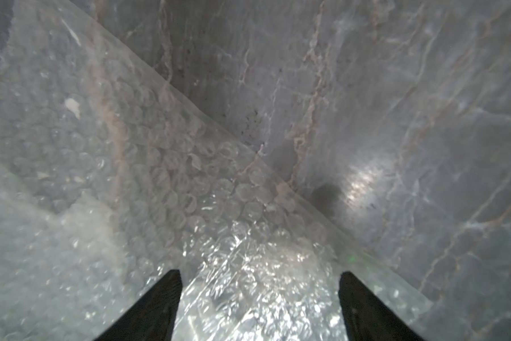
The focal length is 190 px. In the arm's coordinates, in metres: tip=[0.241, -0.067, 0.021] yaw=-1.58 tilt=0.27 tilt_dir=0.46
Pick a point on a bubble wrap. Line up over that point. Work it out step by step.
Bubble wrap: at (135, 193)
Where the gripper would land: (269, 261)
Error right in the image ≈ -0.075 m
Error up in the image ≈ 0.035 m
Image right, in the arm's axes = (cos(yaw), sin(yaw)) = (cos(-1.58), sin(-1.58)) = (-0.009, -1.000)
Image up, in the arm's axes = (-sin(yaw), cos(yaw)) = (1.000, -0.009)
Move = error right * image right + error up * image up = -0.075 * (-0.009, -1.000) + 0.035 * (1.000, -0.009) = (0.036, 0.075) m
New position = tip + move = (0.241, -0.067) + (0.036, 0.075) = (0.277, 0.008) m
Length of the move = sqrt(0.036^2 + 0.075^2) = 0.083 m
Already lined up (within 0.02 m)? 0.083 >= 0.02, so no
